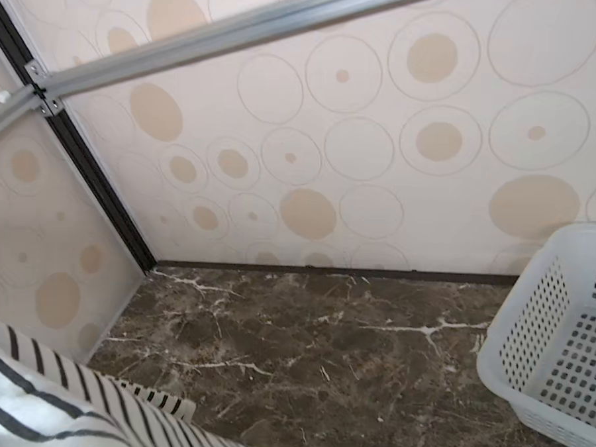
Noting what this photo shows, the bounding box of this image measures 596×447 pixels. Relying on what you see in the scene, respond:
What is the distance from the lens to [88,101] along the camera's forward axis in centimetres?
78.0

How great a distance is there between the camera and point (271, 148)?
2.406ft

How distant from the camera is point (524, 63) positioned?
559mm

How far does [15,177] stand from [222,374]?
496mm

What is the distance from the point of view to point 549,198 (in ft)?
2.145

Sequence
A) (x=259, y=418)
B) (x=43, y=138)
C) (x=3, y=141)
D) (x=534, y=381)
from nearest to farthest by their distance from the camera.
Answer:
1. (x=534, y=381)
2. (x=259, y=418)
3. (x=3, y=141)
4. (x=43, y=138)

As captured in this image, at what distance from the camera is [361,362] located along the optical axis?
67.0 centimetres

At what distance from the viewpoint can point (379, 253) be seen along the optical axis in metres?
0.802

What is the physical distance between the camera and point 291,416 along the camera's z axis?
627 millimetres

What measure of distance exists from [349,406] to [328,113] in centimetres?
38.8

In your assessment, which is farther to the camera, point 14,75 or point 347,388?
point 14,75

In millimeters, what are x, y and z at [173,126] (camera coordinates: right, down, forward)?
(-219, -155, 761)

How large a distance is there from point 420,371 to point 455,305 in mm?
122

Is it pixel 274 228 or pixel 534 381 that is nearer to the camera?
pixel 534 381

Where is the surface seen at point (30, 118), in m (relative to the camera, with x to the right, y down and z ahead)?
(-0.498, -0.182, 0.776)

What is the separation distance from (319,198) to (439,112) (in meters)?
0.227

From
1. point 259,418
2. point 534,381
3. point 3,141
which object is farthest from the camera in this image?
point 3,141

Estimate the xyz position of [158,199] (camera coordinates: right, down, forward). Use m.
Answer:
(-0.290, -0.045, 0.890)

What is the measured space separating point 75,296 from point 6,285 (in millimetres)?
152

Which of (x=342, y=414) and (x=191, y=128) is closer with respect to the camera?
(x=342, y=414)

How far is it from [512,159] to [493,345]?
23.9 centimetres

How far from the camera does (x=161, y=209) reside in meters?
0.907

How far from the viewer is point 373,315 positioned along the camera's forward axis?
0.732 m
